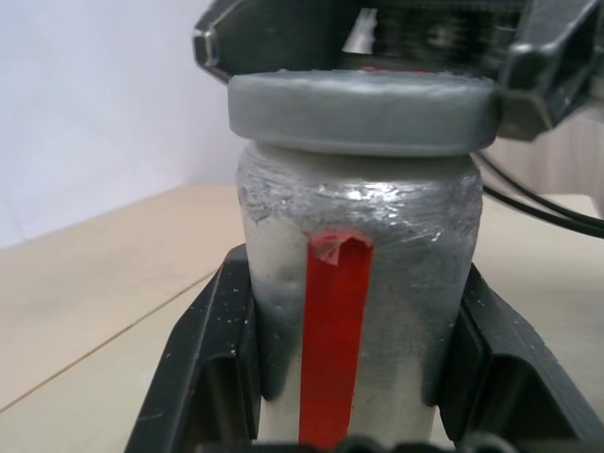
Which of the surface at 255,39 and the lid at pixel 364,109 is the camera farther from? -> the surface at 255,39
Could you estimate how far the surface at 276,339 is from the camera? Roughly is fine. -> 7 centimetres
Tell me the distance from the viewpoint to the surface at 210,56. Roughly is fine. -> 7 centimetres
